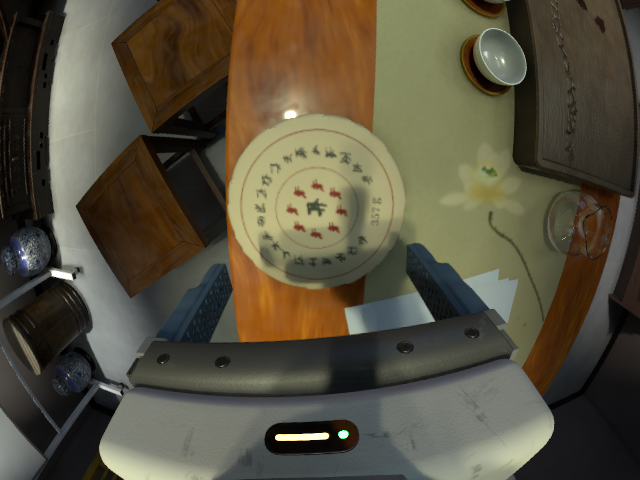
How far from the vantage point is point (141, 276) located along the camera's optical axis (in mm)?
638

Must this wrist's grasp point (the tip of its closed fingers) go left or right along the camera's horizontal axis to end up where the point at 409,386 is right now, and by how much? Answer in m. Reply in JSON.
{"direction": "right", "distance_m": 0.023}

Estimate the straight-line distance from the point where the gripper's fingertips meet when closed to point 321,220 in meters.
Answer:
0.096

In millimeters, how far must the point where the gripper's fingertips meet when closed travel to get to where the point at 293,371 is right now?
101

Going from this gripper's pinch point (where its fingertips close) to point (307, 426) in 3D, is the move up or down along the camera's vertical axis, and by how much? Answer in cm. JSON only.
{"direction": "down", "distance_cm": 2.1}

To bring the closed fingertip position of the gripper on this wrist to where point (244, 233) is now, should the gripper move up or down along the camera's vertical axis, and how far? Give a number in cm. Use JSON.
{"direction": "up", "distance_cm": 2.4}

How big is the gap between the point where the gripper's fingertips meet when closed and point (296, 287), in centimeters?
14.6

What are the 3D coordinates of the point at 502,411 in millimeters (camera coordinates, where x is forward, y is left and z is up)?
(40, -39, -37)

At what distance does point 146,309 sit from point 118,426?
141.2 cm

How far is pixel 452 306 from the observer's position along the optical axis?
0.324ft

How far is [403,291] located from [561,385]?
269.7cm

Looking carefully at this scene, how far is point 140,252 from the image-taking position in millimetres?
616

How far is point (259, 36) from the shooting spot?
0.714 feet

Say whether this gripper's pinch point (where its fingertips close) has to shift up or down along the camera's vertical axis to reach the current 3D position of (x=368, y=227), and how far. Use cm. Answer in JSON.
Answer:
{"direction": "up", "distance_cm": 2.9}

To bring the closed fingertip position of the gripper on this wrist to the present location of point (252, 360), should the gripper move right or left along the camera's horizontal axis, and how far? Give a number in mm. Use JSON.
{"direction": "left", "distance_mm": 17}

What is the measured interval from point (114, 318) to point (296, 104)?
1.572m

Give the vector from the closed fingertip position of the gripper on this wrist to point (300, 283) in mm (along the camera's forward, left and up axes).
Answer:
(117, 18, -28)

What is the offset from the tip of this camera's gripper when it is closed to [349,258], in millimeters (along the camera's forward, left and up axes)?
(103, -31, -1)

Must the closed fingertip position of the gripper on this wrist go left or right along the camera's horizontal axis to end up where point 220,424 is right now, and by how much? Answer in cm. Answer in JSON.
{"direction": "left", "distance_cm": 2.0}

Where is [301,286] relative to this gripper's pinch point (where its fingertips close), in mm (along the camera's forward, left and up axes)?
(120, 18, -32)
